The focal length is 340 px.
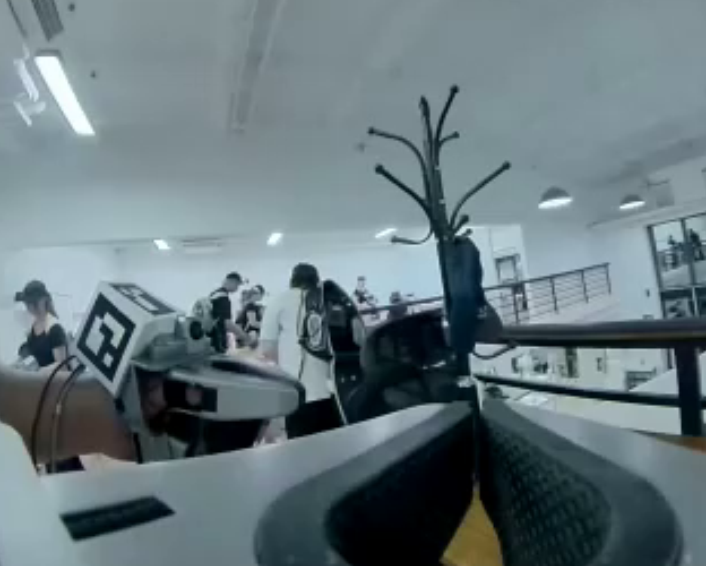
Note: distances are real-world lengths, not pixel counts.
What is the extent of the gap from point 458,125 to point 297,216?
2488 millimetres

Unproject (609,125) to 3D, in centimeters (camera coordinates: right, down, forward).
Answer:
(358.8, -229.4, 364.8)

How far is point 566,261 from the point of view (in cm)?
514.6

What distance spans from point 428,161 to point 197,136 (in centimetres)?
409.7

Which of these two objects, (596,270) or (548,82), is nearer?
(548,82)

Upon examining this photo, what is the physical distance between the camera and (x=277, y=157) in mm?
4369

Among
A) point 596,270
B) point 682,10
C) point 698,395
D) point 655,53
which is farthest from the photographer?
point 596,270

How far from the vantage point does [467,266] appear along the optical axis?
0.761m

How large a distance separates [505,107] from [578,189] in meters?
2.655

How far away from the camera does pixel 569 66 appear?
2778mm

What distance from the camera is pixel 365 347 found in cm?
94.8

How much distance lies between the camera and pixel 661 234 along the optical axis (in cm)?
454.4

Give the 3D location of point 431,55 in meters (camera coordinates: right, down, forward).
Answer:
(0.660, -2.315, 2.993)

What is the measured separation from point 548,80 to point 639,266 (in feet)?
13.715

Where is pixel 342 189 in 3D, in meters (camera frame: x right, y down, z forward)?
(-0.169, -1.242, 4.596)

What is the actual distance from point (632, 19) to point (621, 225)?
4.168 meters

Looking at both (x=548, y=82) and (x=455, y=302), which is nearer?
(x=455, y=302)

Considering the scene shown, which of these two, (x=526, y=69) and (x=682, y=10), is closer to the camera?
(x=682, y=10)

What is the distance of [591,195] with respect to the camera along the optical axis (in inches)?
199.13

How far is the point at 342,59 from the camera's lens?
313.2 centimetres

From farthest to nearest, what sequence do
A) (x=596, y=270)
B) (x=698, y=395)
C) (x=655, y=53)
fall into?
(x=596, y=270) → (x=655, y=53) → (x=698, y=395)

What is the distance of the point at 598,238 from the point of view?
16.508 ft

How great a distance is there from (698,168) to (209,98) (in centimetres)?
727.6
